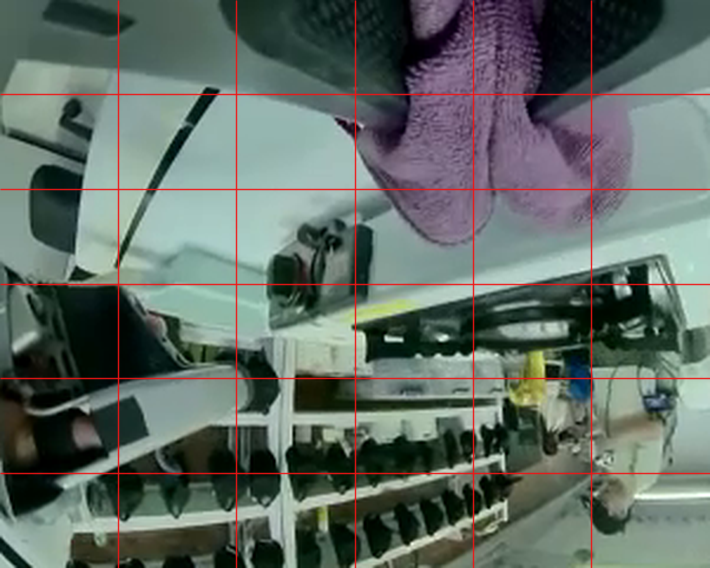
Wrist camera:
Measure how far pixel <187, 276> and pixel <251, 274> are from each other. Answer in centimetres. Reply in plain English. Around 7.1 cm.
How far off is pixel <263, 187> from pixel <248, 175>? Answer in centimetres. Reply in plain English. Estimated: 1.5 cm.
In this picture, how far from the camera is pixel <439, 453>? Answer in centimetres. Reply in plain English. The depth is 234.1 cm.
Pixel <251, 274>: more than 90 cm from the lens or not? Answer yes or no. No
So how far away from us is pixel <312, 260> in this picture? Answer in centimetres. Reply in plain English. Pixel <312, 260> sits about 27.2 cm away.
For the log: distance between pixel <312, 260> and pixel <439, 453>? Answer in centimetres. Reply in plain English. About 247.8 cm.
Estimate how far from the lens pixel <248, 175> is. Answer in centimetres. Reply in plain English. Estimated at 24.4 cm.
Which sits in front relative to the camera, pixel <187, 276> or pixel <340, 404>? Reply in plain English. That would be pixel <187, 276>.
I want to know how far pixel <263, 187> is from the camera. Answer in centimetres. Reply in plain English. It's 25.6 cm away.
